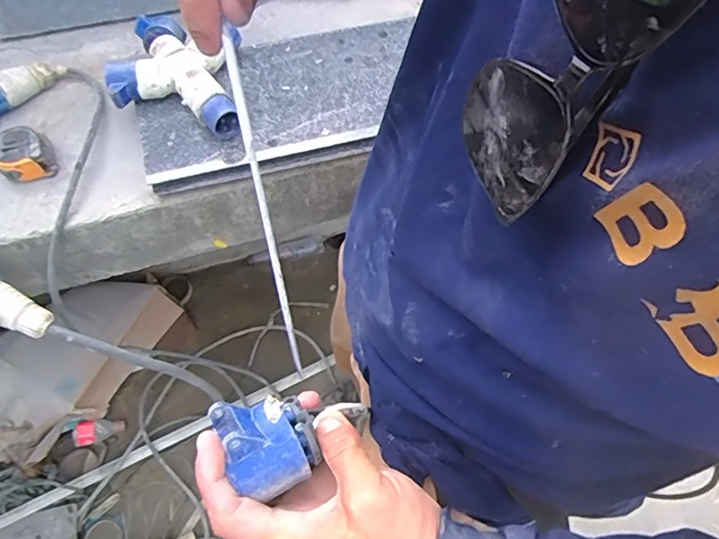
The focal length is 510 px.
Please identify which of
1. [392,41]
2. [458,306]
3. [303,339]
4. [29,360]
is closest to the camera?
[458,306]

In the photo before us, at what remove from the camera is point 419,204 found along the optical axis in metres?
0.289

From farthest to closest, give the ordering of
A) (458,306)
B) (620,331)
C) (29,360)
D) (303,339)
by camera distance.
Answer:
(303,339), (29,360), (458,306), (620,331)

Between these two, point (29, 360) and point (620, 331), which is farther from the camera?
point (29, 360)

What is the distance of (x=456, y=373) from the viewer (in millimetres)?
301

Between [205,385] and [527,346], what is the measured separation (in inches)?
26.25

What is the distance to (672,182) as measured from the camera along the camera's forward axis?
0.156 m

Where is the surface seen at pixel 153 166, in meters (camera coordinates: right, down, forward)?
(-0.259, -0.129, 0.638)

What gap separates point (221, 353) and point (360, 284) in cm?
100.0

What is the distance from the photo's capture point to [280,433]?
0.898ft

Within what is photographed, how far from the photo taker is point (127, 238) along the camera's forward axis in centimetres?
69.2

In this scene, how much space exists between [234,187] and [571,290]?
0.533 metres

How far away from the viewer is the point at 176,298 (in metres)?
1.347

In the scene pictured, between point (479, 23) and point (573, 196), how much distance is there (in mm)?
104

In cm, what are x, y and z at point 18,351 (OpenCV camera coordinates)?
(-73.8, 17.8, 109.1)

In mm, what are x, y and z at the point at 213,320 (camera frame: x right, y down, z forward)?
(-387, 135, 1347)

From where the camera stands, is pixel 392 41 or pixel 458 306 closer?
pixel 458 306

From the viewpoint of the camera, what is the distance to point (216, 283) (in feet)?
4.607

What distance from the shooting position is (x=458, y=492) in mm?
369

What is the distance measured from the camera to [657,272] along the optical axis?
0.172 metres

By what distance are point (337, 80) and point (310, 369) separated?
0.762 m

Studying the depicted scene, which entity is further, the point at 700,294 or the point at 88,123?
the point at 88,123

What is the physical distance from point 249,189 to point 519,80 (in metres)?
0.539
